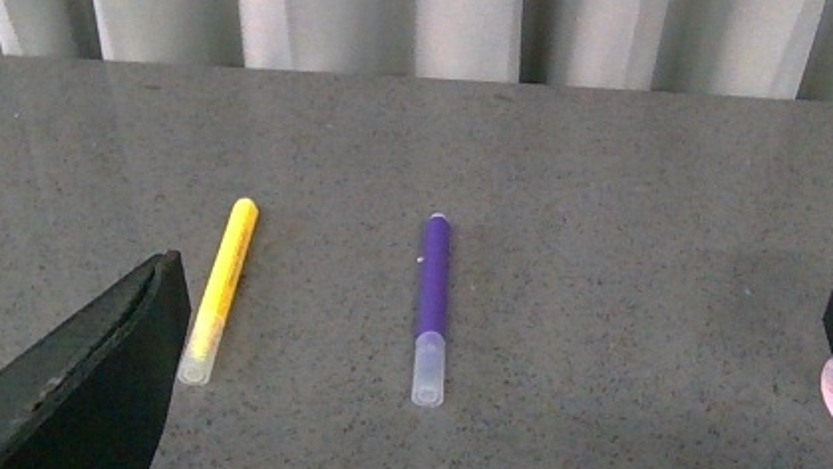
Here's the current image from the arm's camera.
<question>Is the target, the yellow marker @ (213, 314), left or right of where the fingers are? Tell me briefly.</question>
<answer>The yellow marker @ (213, 314) lies to the gripper's left.</answer>
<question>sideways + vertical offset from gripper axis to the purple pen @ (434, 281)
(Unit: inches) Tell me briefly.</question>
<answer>Go 0.2 in to the left and 9.2 in down.</answer>
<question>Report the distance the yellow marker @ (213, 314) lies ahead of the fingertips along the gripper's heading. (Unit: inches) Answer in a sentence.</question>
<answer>Counting only the direction the gripper points, the yellow marker @ (213, 314) is ahead of the jaw tips by 9.2 in.</answer>
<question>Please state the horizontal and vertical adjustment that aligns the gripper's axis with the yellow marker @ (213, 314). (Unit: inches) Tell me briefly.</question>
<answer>You'd move 4.8 in to the left and 9.0 in down.</answer>
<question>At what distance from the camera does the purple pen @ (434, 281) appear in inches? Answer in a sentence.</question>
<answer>In this image, the depth of the purple pen @ (434, 281) is roughly 17.7 in.</answer>
